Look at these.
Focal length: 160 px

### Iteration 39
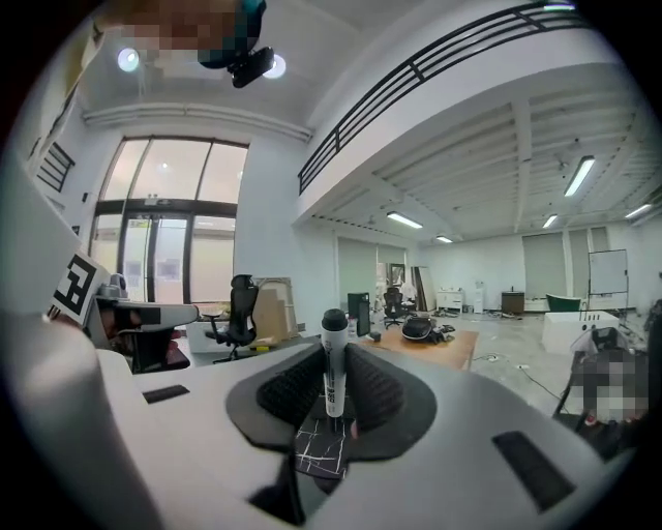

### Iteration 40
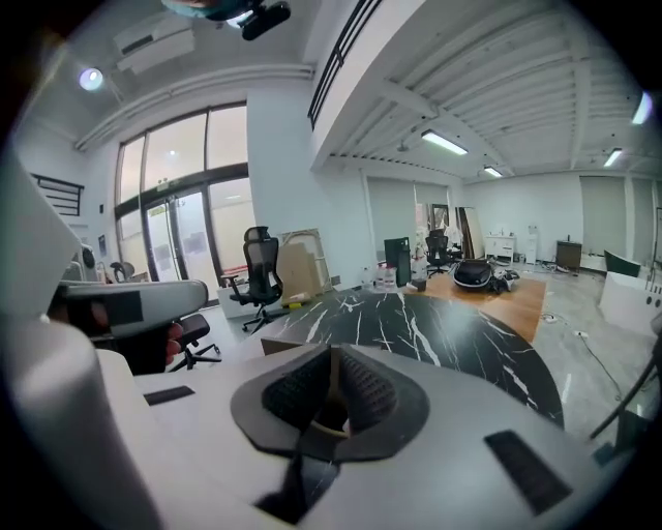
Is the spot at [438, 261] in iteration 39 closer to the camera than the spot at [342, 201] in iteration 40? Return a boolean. False
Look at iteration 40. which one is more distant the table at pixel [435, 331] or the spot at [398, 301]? The spot at [398, 301]
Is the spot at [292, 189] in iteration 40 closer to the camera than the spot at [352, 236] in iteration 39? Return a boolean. True
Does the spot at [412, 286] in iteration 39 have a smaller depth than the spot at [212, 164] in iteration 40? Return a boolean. False
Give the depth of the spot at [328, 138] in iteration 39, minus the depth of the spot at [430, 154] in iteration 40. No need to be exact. -48 cm
